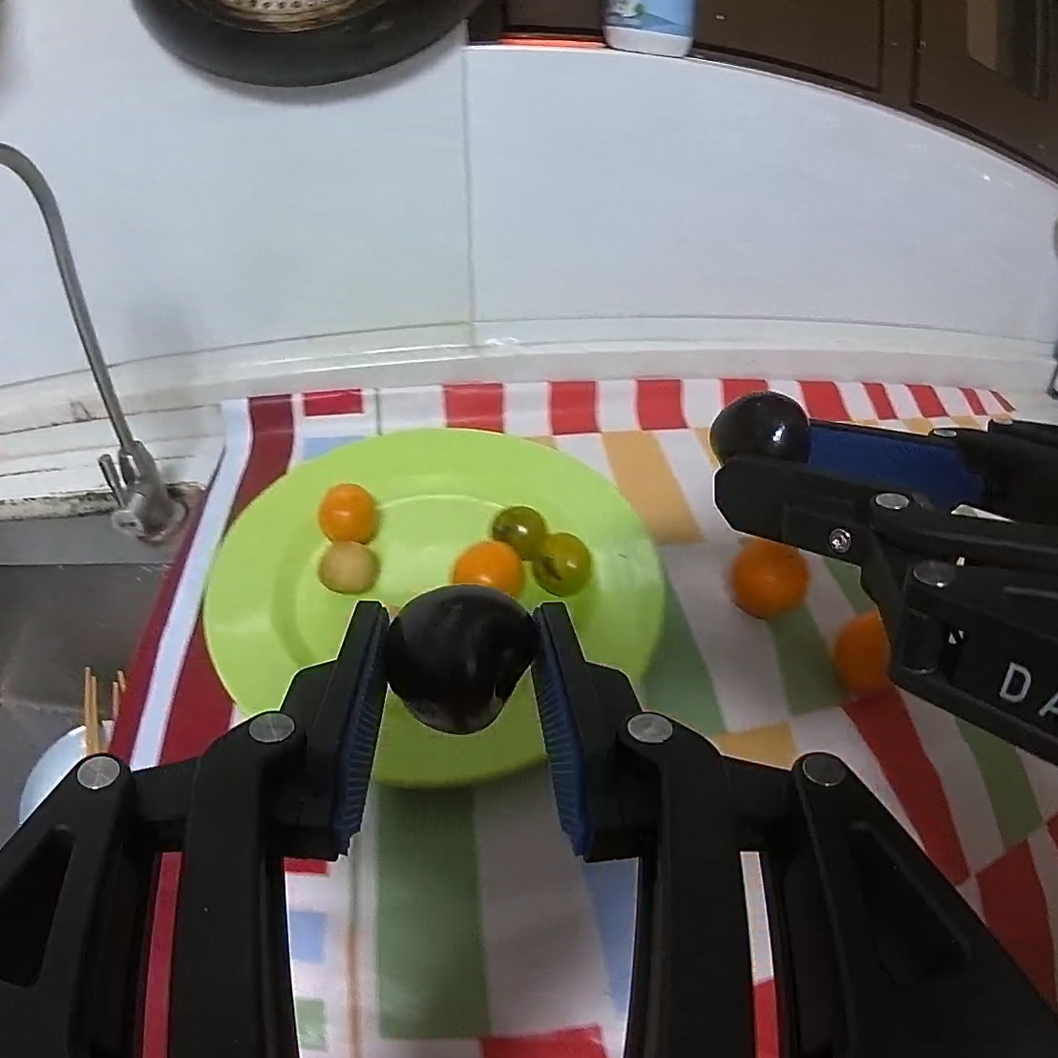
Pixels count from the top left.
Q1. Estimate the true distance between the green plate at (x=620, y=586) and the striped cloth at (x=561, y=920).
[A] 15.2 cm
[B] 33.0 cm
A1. A

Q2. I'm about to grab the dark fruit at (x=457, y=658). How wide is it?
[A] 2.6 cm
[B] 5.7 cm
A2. A

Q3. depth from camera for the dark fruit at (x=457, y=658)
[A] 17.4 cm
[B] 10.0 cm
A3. B

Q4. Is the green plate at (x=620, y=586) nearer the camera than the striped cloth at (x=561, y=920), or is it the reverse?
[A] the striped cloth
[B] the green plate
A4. A

